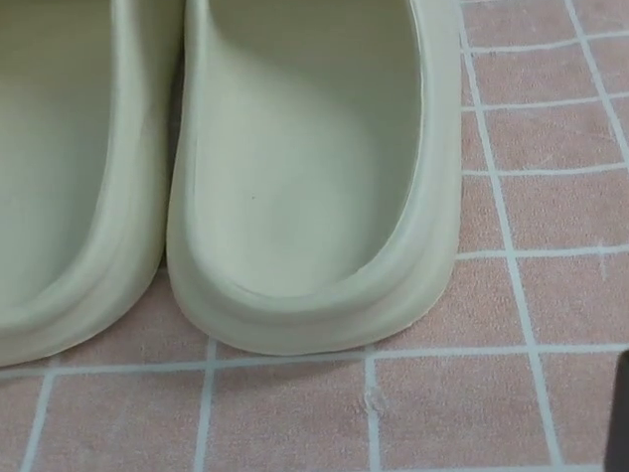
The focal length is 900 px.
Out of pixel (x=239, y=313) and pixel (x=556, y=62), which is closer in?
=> pixel (x=239, y=313)
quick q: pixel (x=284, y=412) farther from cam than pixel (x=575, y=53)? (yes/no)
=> no
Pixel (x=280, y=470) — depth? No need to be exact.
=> approx. 10 inches
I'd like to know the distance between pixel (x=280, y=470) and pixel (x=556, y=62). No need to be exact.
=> approx. 9 inches
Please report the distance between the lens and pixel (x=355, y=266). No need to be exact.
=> approx. 11 inches
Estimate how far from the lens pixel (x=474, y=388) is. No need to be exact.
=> approx. 11 inches
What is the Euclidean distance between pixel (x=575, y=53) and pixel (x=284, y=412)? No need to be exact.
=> approx. 8 inches
